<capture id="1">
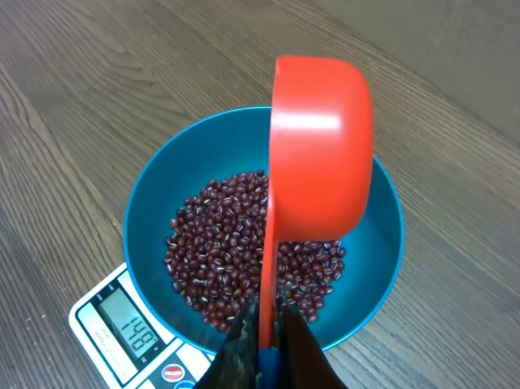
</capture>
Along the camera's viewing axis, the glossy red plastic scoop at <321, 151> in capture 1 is 97 mm out.
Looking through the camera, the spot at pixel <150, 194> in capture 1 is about 236 mm away.
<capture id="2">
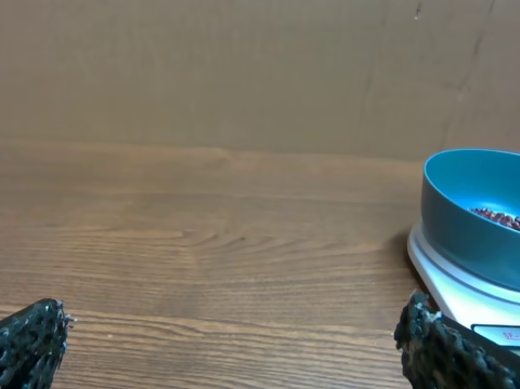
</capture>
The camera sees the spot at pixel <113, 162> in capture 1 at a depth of 355 mm.
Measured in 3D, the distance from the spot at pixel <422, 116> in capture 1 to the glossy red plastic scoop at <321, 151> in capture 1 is 347 mm.
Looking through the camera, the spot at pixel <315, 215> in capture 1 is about 103 mm away.
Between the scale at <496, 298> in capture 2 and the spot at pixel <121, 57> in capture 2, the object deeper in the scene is the spot at pixel <121, 57> in capture 2.
